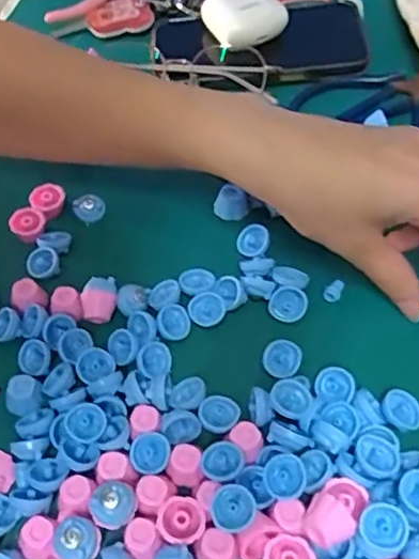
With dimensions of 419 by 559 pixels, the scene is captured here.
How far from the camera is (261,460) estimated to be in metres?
0.283

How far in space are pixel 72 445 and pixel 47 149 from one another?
0.166 m

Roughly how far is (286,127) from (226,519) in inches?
7.11

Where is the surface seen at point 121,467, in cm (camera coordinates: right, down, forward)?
(-4.1, 8.7, 27.7)

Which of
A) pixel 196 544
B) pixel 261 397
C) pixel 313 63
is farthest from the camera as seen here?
pixel 313 63

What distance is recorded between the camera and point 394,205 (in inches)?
11.61

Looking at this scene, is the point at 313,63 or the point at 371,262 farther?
the point at 313,63

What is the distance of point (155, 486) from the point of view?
27.0 cm

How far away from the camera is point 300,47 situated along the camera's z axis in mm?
451

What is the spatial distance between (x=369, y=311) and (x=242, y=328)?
67 mm

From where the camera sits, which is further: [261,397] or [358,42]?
[358,42]

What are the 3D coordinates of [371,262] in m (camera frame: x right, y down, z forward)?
(0.079, -0.008, 0.317)

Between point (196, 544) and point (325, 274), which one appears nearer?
point (196, 544)

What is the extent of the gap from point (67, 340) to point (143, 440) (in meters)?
0.070

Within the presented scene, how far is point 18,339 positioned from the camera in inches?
12.59

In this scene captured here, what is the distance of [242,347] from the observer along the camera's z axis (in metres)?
0.325

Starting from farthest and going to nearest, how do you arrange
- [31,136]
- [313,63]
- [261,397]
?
[313,63]
[31,136]
[261,397]

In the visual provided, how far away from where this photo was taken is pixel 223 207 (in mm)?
374

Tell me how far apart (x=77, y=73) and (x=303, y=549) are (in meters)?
0.260

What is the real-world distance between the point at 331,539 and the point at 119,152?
0.212 m

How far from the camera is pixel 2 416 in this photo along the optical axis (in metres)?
0.299

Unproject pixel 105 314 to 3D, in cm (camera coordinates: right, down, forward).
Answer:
(-5.7, 1.9, 32.5)

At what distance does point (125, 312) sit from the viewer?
32.7 cm
